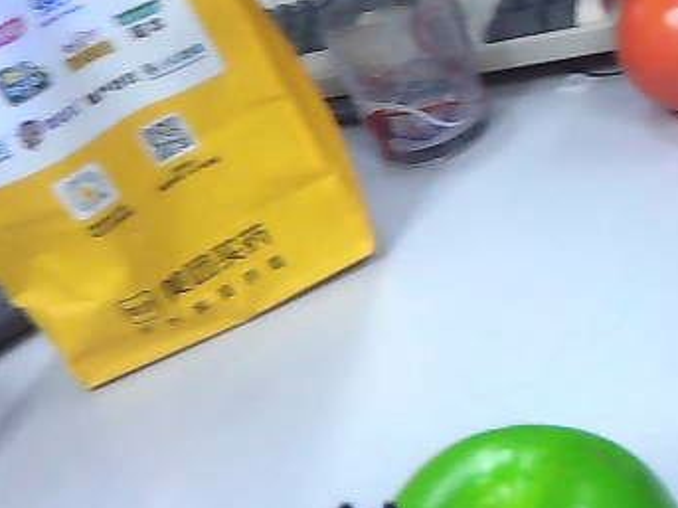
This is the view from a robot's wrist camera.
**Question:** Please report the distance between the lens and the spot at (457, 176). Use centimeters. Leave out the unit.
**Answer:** 47.5

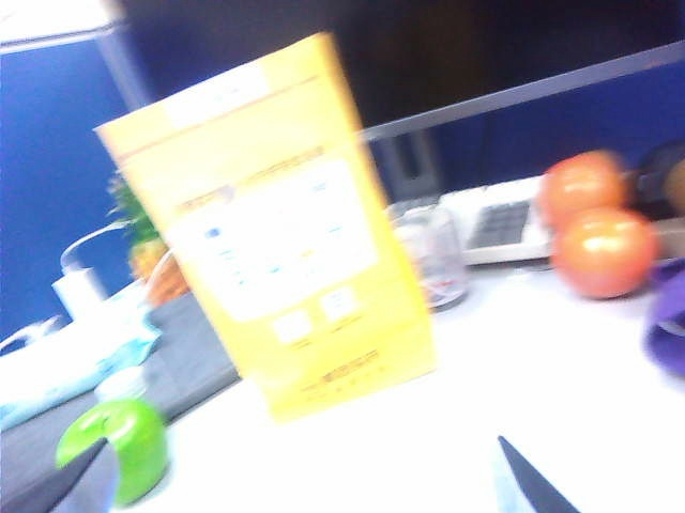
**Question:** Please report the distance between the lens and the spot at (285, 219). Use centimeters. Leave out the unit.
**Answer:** 34.9

